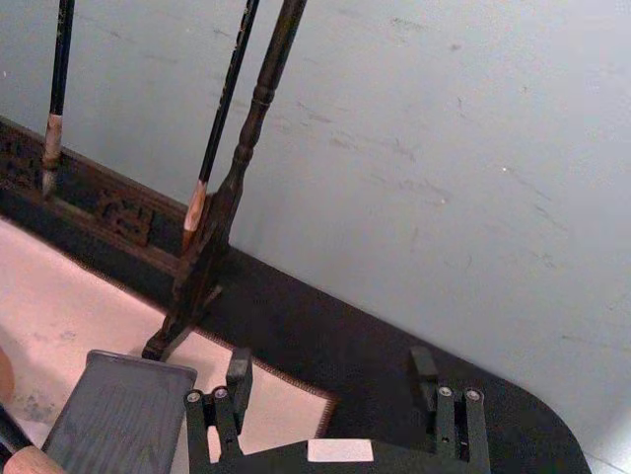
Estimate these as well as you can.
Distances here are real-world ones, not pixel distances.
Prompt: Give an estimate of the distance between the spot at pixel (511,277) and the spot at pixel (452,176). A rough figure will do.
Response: They're about 13 cm apart.

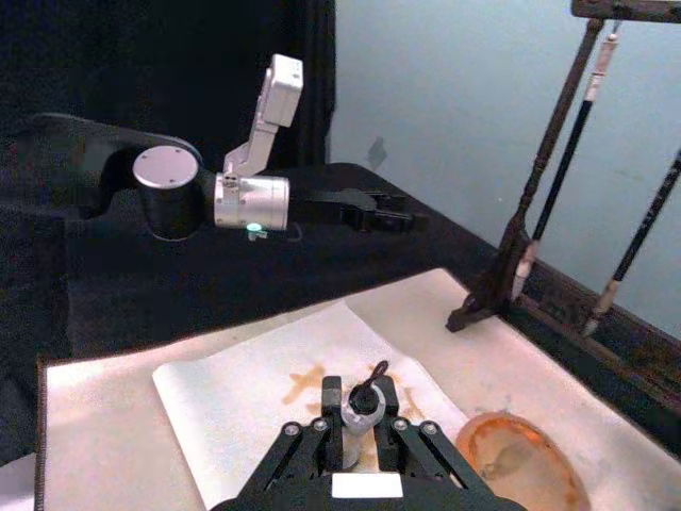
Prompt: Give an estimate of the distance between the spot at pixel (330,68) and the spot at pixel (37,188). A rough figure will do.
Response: They're about 76 cm apart.

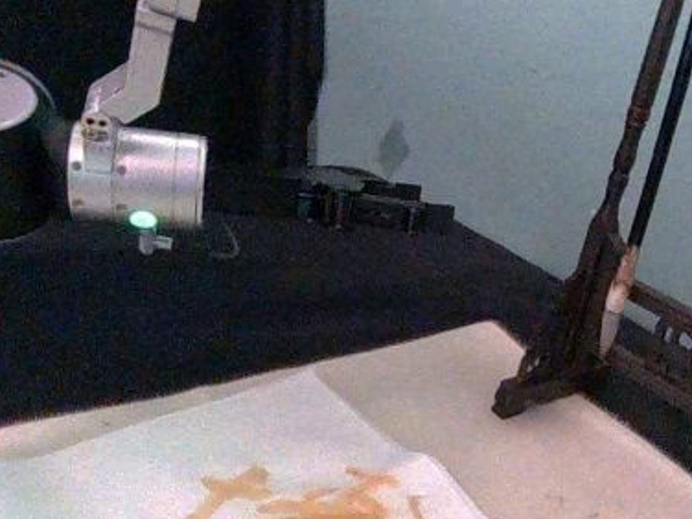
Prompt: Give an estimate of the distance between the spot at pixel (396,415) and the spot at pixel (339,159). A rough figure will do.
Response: They're about 65 cm apart.

